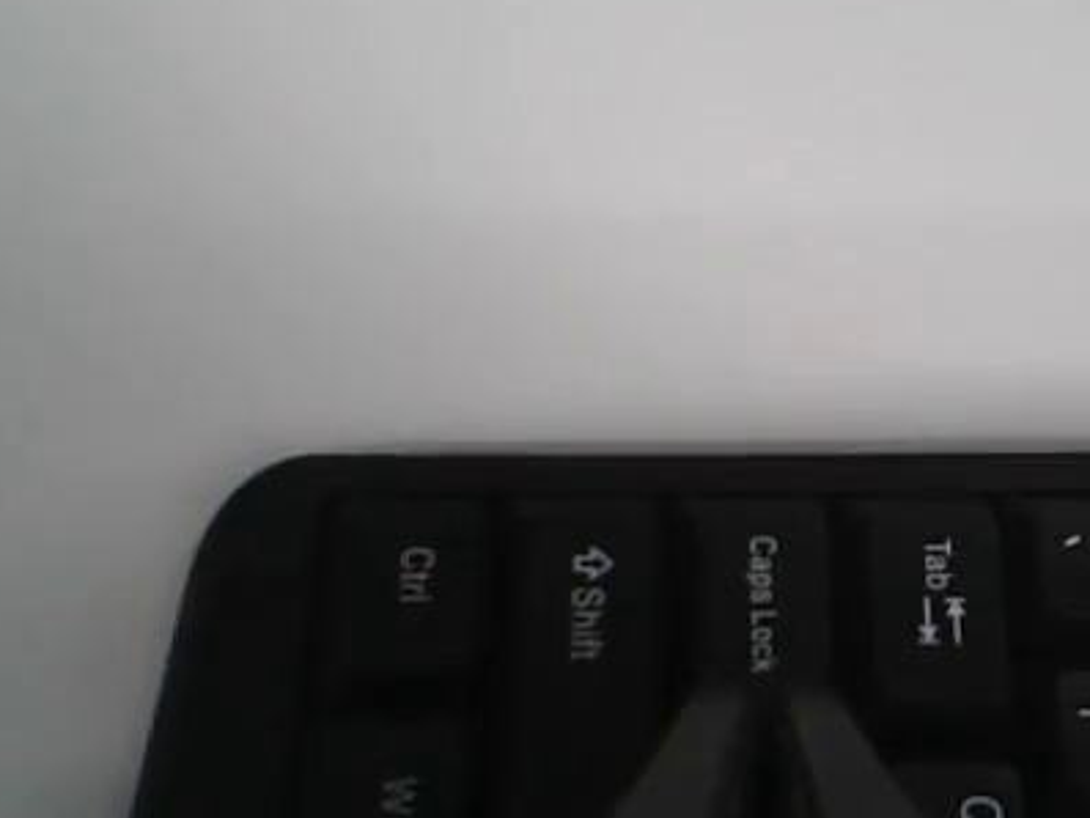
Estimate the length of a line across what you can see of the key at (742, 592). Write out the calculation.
True size ≈ 1.5 cm
Opposite edges: (690, 592), (830, 592)
Size in the image = 830 − 690 = 140 px
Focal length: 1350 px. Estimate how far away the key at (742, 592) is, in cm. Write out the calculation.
Distance = focal length × true size / size in the image = 1350 × 1.5 / 140 = 14.5 cm
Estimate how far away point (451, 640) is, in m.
0.14
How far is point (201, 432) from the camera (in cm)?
16.8
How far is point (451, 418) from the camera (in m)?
0.17
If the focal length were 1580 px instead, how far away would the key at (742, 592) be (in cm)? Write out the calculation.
Distance = focal length × true size / size in the image = 1580 × 1.5 / 140 = 16.9 cm
